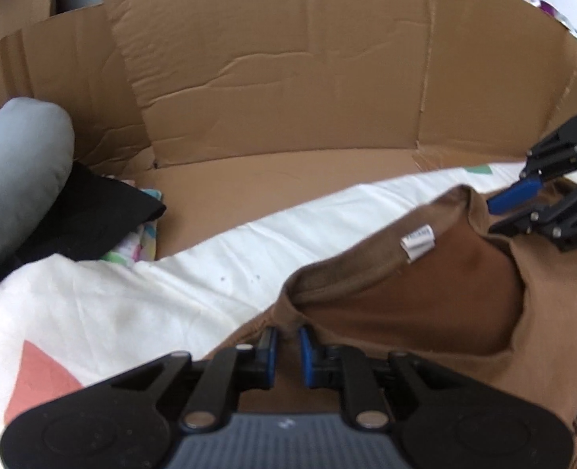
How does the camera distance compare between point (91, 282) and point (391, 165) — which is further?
point (391, 165)

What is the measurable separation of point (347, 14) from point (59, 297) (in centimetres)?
30.3

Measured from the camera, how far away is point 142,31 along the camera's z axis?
202mm

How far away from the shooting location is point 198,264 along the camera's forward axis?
179 mm

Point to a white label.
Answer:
(418, 241)

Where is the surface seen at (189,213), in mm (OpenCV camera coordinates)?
(-85, -19, 248)

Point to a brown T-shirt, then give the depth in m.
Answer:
(428,313), 0.149 m

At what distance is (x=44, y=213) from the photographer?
0.15 meters

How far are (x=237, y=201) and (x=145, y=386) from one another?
0.20 m

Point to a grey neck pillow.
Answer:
[10,174]

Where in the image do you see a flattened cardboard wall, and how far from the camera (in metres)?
(289, 102), 0.272 metres

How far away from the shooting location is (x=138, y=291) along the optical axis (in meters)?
0.15

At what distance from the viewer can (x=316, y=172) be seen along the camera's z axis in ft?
0.89

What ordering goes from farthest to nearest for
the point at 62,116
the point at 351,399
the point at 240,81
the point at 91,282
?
the point at 240,81
the point at 62,116
the point at 91,282
the point at 351,399

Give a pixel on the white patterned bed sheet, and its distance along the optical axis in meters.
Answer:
(110, 300), 0.138 meters

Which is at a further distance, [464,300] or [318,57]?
[318,57]

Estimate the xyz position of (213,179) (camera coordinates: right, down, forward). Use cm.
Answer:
(-7.2, -5.4, 27.8)

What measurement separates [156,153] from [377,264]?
26.8cm

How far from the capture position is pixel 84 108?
238mm

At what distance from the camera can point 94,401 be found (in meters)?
0.05

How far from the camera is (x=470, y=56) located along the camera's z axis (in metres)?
0.23

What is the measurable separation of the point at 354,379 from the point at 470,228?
0.558 feet
